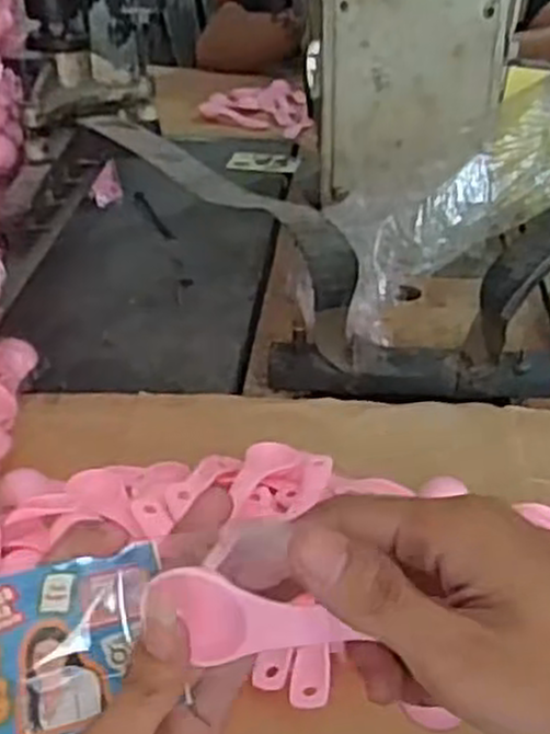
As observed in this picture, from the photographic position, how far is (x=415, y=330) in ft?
2.650

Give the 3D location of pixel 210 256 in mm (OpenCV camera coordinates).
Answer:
(-65, -111, 959)

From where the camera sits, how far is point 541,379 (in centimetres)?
71.1

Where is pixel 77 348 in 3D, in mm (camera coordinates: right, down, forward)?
(-169, -10, 777)

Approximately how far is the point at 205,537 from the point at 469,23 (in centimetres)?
67.3

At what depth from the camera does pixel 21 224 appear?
2.551 ft

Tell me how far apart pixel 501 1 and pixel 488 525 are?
2.305ft

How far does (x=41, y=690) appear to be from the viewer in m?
0.286

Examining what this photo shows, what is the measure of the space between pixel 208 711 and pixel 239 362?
472 millimetres

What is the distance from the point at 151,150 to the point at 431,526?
0.698 metres

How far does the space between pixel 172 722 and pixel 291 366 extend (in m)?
0.439

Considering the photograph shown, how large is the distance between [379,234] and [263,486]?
26.0 cm

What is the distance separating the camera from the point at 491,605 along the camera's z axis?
0.221 metres

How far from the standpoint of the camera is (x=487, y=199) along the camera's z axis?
0.711m

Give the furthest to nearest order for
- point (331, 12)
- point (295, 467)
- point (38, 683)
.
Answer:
point (331, 12) > point (295, 467) > point (38, 683)

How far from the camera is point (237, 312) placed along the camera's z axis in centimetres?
83.8

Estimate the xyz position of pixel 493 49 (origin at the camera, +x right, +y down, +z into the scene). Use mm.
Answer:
(206, -287, 827)

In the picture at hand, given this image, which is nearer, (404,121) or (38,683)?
(38,683)

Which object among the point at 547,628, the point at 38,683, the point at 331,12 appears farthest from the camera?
the point at 331,12

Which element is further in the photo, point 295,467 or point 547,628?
point 295,467

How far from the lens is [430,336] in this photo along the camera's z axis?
80.0cm

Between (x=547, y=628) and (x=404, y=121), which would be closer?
(x=547, y=628)

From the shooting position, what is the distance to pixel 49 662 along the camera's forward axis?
0.291 metres
